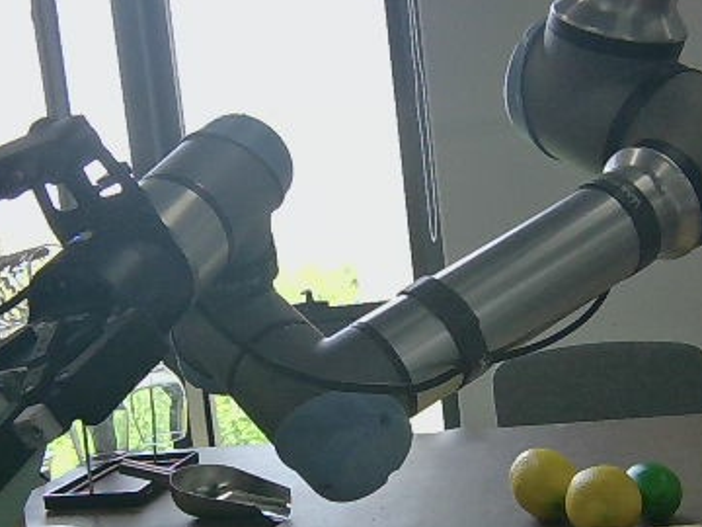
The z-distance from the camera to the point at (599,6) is 26.4 in.
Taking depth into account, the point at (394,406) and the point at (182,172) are 7.4 in apart.
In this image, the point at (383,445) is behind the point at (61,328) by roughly 3.1 in.
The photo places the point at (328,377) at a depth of 21.5 in.
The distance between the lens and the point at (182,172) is 21.5 in.
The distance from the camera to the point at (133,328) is 17.5 in.
